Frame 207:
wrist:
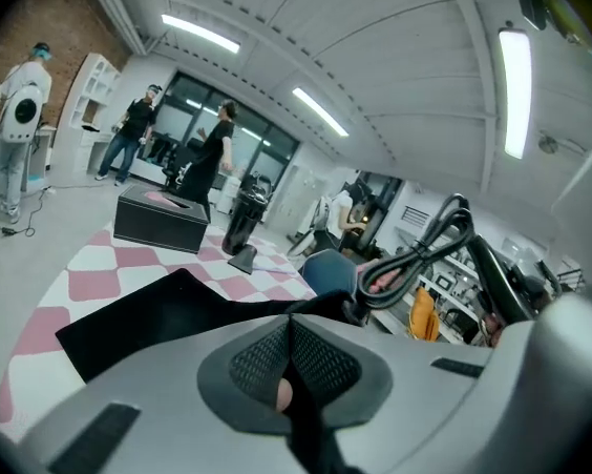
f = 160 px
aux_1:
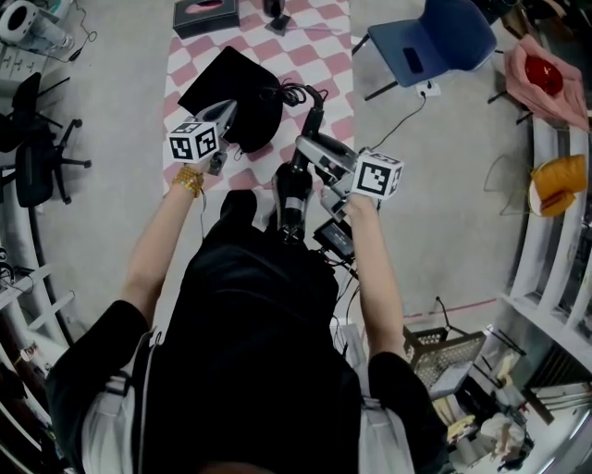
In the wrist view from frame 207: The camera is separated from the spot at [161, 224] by 0.28 meters.
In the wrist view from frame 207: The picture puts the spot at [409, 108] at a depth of 1.56 meters.
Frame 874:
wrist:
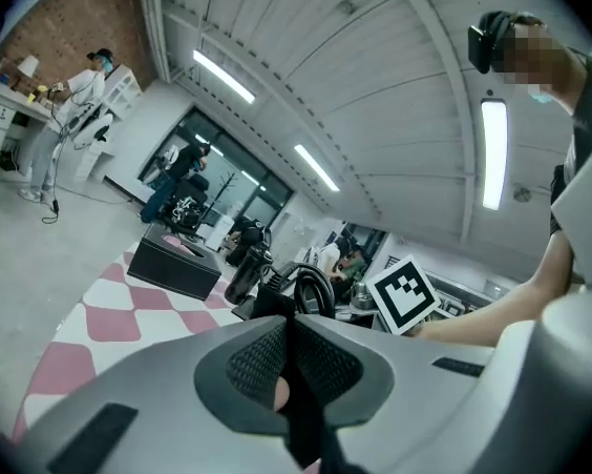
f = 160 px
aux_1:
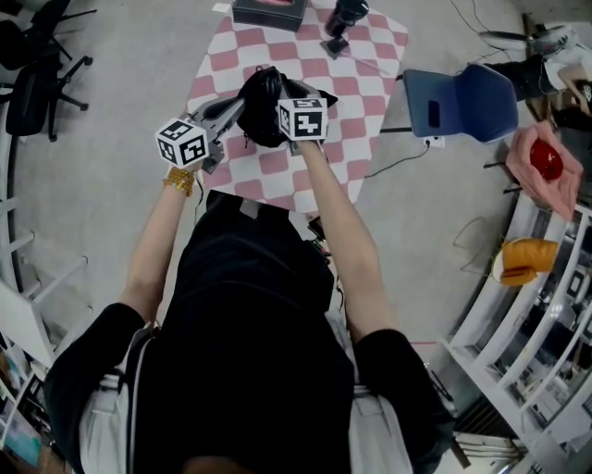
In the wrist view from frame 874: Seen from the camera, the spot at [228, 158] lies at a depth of 3.60 meters.
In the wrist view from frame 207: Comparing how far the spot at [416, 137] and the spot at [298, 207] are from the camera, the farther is the spot at [298, 207].
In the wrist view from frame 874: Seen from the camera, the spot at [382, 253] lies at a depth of 4.44 meters.
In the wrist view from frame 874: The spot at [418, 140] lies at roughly 1.48 meters from the camera.
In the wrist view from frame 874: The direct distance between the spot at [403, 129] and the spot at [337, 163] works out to 1.31 meters.
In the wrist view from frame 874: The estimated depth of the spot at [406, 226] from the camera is 3.29 meters.
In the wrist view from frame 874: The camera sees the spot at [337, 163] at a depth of 2.69 meters.
